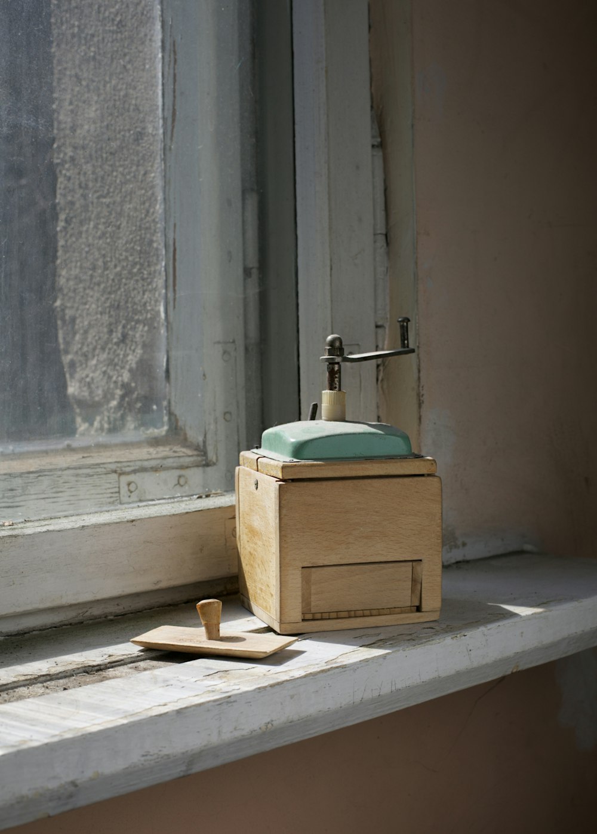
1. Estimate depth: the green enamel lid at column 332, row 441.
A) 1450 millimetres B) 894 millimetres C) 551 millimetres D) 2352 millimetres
B)
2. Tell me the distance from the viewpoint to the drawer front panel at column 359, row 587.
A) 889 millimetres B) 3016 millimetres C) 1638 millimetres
A)
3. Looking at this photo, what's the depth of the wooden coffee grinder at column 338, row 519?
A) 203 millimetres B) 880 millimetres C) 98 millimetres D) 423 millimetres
B)
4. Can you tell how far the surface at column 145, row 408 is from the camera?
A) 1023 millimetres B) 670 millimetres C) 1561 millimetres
A)
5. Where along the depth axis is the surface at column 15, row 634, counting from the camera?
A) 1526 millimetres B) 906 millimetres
B)
